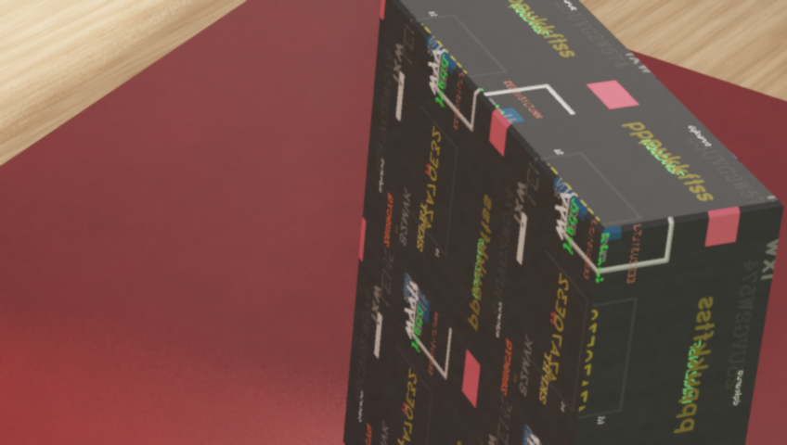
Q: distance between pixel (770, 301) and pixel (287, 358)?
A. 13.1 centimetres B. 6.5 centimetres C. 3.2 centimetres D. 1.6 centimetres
A
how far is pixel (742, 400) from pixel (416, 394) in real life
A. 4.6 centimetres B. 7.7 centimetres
B
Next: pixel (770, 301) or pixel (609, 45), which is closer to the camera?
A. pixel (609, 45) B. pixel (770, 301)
A
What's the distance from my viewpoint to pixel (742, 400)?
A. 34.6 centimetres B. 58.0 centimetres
B
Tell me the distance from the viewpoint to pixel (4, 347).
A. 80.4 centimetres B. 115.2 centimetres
A
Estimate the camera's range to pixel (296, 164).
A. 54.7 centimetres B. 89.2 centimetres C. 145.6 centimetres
B
